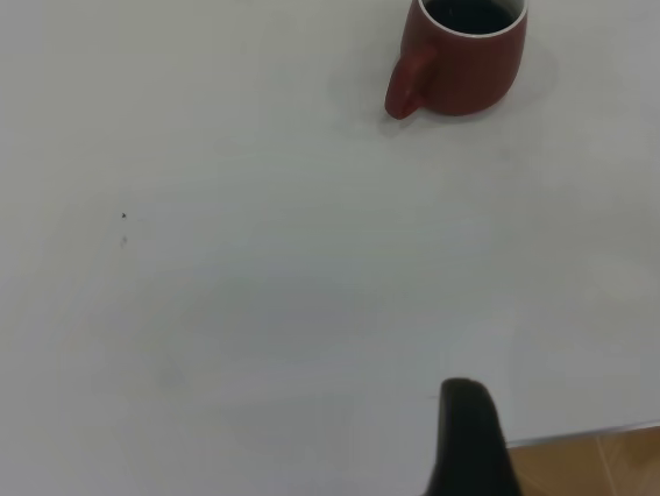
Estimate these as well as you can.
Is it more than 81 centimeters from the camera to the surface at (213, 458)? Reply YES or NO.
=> NO
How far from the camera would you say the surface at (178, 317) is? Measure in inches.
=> It's roughly 20.0 inches from the lens.
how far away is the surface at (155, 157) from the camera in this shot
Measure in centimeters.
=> 56.2 centimeters or so.
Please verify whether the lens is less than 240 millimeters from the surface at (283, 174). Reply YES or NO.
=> NO
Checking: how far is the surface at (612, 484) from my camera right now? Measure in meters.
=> Roughly 1.322 meters.
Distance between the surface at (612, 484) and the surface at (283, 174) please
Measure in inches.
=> My estimate is 42.5 inches.
